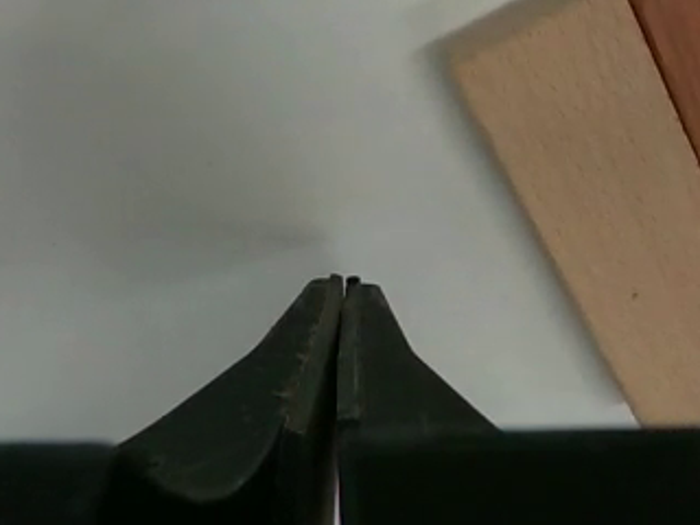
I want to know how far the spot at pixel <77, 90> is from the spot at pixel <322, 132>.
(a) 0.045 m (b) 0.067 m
a
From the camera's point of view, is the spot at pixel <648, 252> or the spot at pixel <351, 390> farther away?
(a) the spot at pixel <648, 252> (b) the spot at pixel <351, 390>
a
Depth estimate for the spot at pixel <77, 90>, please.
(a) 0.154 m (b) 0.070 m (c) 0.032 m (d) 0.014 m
a
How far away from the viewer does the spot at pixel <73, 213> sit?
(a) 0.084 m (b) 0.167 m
b
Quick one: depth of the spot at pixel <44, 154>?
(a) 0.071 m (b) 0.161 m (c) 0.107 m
b
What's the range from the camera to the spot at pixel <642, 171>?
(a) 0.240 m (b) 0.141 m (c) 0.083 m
b
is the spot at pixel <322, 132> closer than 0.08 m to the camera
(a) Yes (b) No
b
